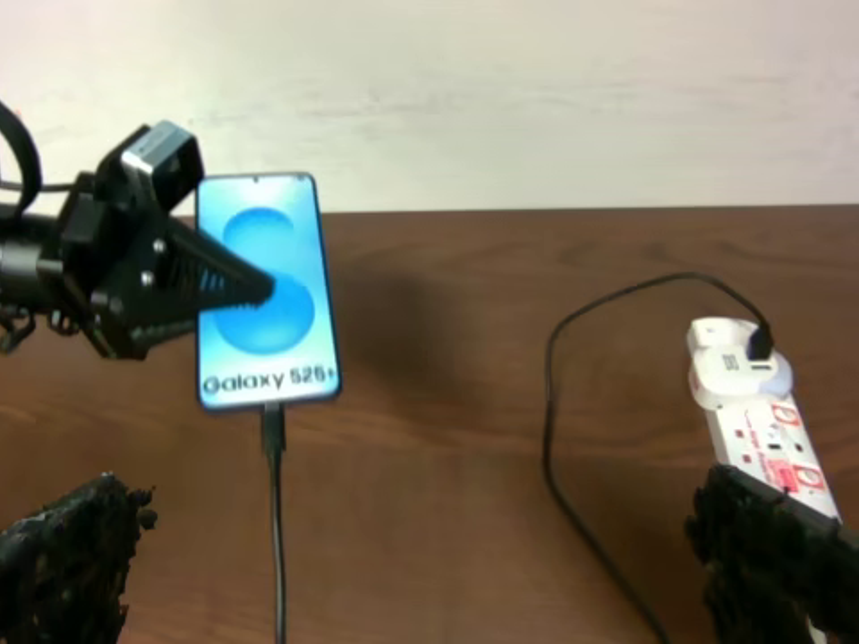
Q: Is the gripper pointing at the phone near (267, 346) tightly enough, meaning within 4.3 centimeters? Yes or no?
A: No.
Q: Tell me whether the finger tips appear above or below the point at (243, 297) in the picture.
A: Below.
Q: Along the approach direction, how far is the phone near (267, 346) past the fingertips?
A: 204 millimeters.
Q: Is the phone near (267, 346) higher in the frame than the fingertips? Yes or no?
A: Yes.
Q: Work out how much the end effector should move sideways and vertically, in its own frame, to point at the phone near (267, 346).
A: Left by 73 millimeters, down by 70 millimeters.
